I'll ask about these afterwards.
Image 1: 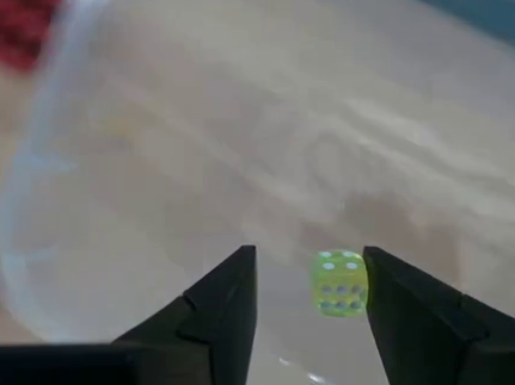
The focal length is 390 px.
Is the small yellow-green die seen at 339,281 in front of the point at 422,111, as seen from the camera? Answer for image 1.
Yep
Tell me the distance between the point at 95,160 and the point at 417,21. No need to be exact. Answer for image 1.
0.26 m
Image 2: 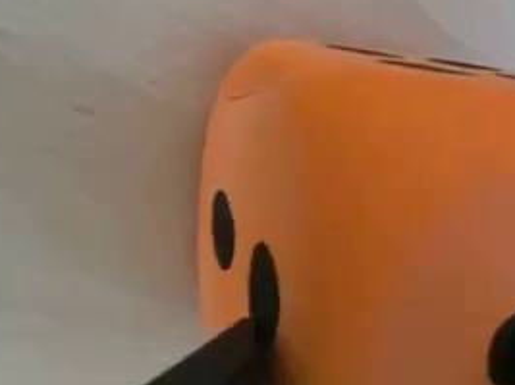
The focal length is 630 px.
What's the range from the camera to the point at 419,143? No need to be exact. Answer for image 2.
0.08 m
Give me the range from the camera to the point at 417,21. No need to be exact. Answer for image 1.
0.25 m
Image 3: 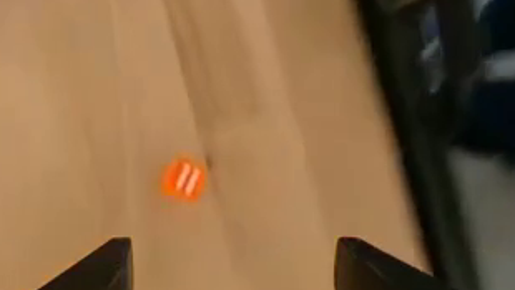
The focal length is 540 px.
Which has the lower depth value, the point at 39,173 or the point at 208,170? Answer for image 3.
The point at 39,173
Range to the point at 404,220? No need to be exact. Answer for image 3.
0.29 m
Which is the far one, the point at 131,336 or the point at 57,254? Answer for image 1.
The point at 57,254
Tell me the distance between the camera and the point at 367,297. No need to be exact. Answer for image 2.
0.08 m
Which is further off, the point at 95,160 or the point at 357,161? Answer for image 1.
The point at 95,160
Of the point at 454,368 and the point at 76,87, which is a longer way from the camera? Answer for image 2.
The point at 76,87
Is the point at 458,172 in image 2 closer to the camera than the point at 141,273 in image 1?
Yep
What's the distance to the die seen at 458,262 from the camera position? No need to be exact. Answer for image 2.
0.09 m
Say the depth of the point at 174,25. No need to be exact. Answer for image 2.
0.14 m
